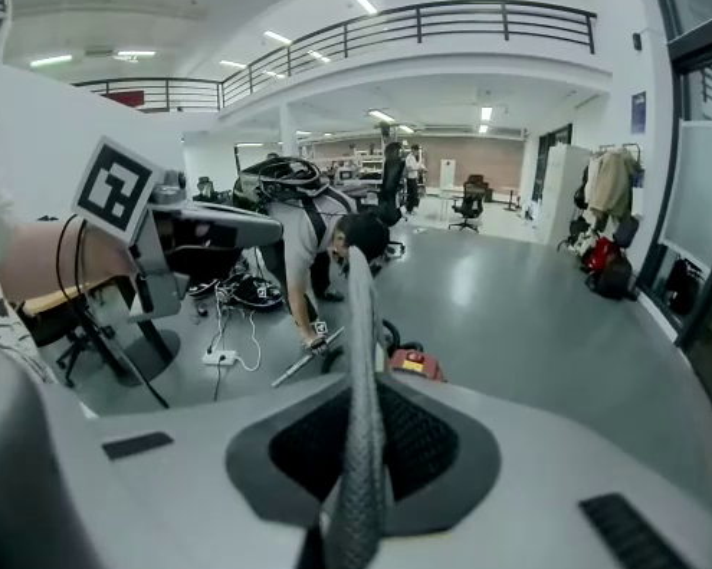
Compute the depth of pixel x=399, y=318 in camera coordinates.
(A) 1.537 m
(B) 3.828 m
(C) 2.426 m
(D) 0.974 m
(A) 1.537 m
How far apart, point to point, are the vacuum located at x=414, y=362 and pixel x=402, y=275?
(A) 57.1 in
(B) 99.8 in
(A) 57.1 in
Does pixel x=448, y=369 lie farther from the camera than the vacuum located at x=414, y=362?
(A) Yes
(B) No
(A) Yes
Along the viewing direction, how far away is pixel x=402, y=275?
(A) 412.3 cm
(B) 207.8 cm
(B) 207.8 cm
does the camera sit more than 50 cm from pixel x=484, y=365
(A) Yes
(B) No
(A) Yes
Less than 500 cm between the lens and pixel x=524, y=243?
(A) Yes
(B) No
(A) Yes
